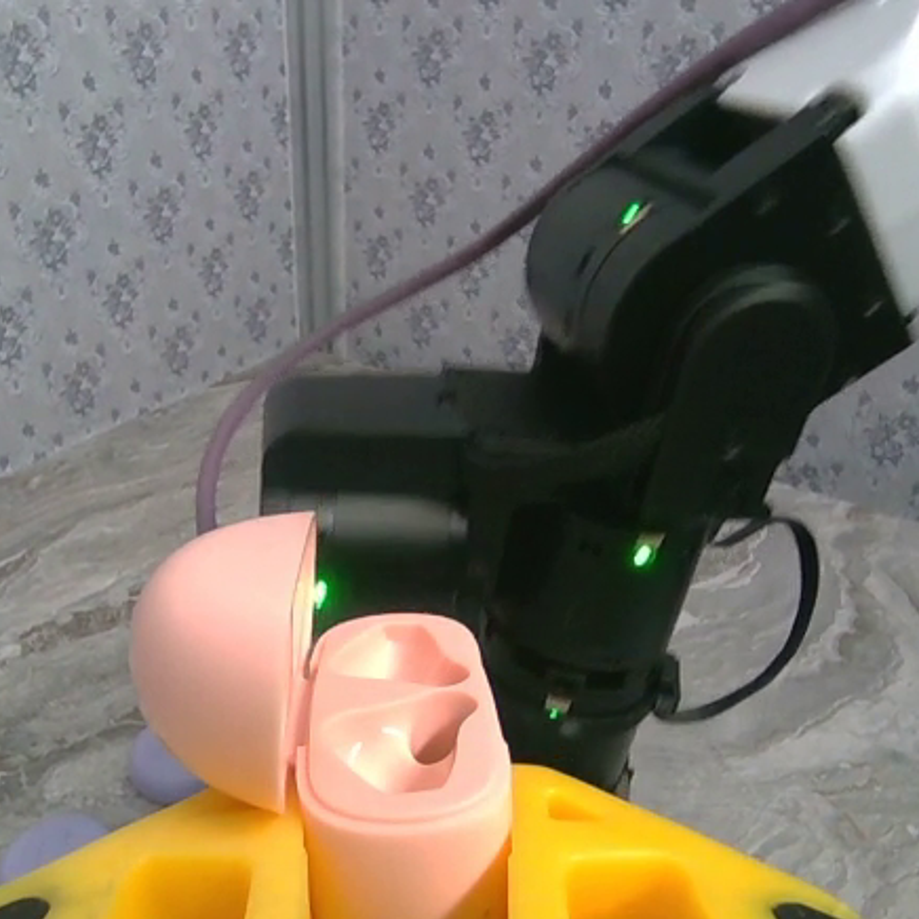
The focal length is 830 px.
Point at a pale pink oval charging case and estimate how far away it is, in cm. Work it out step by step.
Position in the image: (378, 721)
Opposite edges: (270, 809), (478, 651)
Span in pixels = √((478 - 270)² + (809 - 651)²) = 261 px
Actual span ≈ 2.6 cm
Distance = focal length · actual span / span in pixels = 830 · 2.6 / 261 = 8.3 cm
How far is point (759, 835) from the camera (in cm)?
38.4
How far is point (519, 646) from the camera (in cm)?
21.8
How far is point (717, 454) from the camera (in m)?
0.178
